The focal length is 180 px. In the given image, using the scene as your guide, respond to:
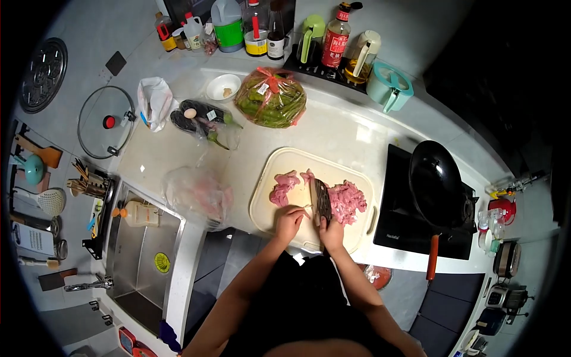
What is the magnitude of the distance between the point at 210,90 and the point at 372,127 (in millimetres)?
732

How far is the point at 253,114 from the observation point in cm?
64.5

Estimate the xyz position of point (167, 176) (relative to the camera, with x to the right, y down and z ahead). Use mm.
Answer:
(-475, -14, 626)

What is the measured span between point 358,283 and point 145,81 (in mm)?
1042

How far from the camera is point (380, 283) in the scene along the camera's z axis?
1076mm

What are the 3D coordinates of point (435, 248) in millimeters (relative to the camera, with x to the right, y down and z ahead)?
(495, 226, 421)

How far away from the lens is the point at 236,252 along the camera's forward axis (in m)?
1.33

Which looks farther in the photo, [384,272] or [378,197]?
[384,272]

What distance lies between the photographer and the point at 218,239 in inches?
56.87

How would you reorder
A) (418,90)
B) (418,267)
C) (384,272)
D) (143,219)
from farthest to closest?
1. (384,272)
2. (143,219)
3. (418,267)
4. (418,90)

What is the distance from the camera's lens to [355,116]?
0.74 meters

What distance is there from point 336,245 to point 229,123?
57.0 centimetres

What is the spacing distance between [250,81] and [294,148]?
0.32 m

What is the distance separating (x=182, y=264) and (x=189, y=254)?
0.06 m

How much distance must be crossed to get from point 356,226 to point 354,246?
71mm

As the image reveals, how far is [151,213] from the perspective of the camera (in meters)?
0.75

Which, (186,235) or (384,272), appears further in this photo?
(384,272)

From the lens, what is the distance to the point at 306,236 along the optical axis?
590 millimetres

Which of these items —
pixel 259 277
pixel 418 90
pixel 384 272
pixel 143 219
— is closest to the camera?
pixel 259 277

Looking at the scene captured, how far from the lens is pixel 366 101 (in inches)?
24.79

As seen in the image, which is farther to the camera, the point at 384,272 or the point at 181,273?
the point at 384,272

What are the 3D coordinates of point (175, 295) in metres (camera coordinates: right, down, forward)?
(-0.442, 0.464, 0.529)

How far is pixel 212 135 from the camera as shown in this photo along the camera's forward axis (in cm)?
65.4
